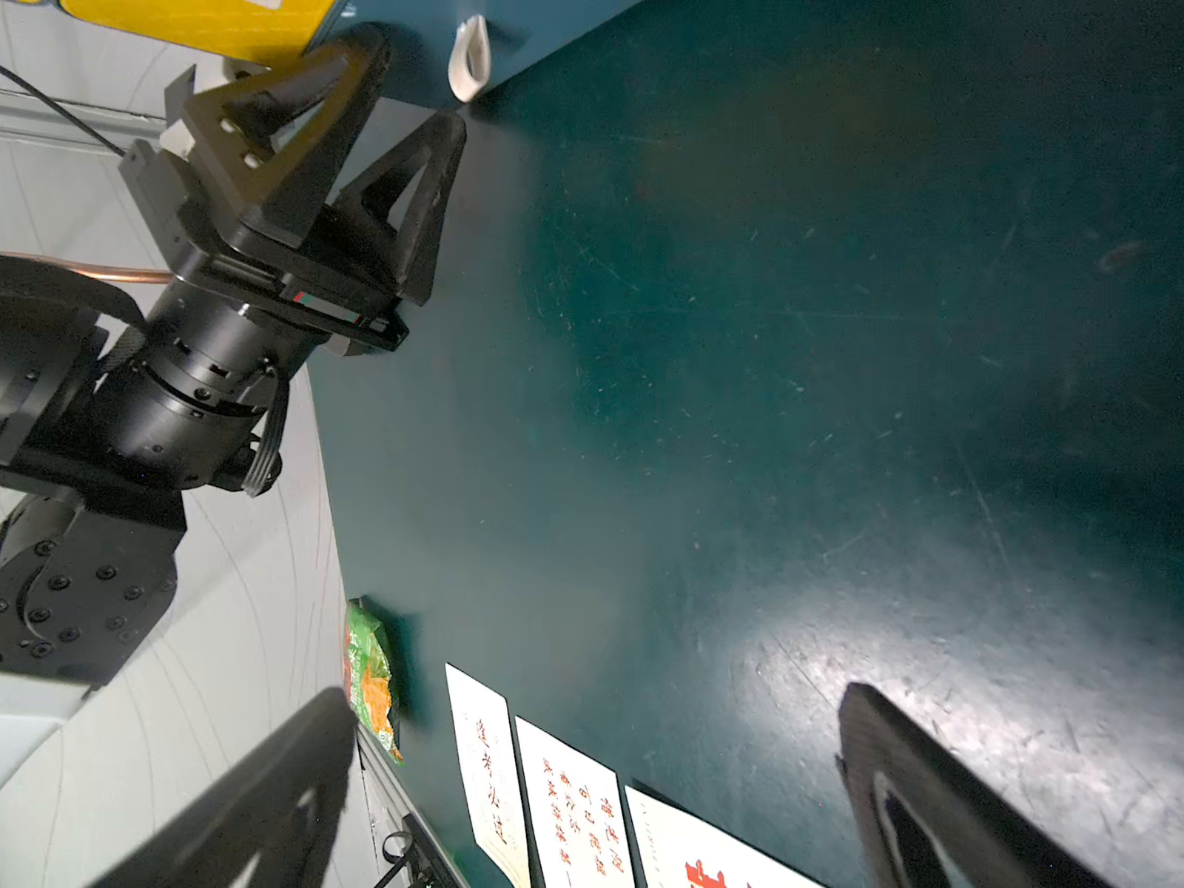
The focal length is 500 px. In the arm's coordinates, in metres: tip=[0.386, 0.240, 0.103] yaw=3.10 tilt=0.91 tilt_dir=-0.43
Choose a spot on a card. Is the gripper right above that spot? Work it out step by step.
Card: at (576, 812)
Going straight down, the gripper lands at: (819, 581)
Error right in the picture ≈ -0.122 m
Error up in the picture ≈ -0.170 m
Picture right, in the arm's axes = (cos(yaw), sin(yaw)) = (cos(3.10), sin(3.10)) = (-0.999, 0.042)
Picture up, in the arm's axes = (-sin(yaw), cos(yaw)) = (-0.042, -0.999)
Move = error right × picture right + error up × picture up = -0.122 × (-0.999, 0.042) + (-0.170) × (-0.042, -0.999) = (0.129, 0.165) m
Goal = tip + move = (0.386, 0.240) + (0.129, 0.165) = (0.515, 0.405) m
Length of the move = √(0.129² + 0.165²) = 0.209 m
Lined up (within 0.02 m)? 0.209 ≥ 0.02, so no
